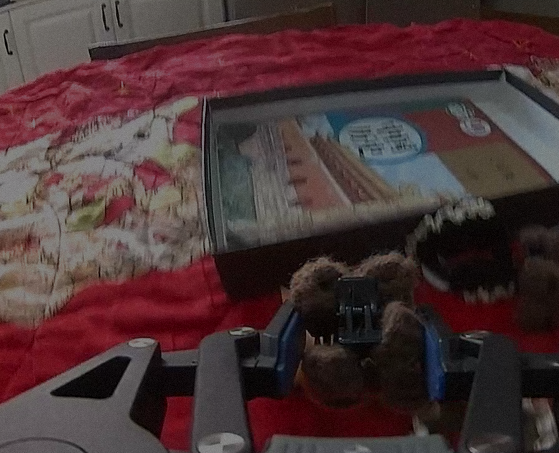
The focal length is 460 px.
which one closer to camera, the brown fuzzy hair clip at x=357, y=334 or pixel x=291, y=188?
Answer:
the brown fuzzy hair clip at x=357, y=334
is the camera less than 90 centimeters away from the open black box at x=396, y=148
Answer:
yes
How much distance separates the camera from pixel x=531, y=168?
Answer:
33.8 centimeters
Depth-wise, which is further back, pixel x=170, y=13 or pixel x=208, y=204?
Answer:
pixel x=170, y=13
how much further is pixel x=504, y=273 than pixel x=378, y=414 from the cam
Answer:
4.9 centimeters
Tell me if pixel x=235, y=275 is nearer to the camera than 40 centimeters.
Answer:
yes
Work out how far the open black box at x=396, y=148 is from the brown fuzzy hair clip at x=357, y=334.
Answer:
27.4 centimeters
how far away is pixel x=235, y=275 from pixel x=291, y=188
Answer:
10.8 centimeters
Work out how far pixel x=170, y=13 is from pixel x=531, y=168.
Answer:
165.8 centimeters
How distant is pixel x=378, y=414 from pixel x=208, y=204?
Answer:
16.0 centimeters
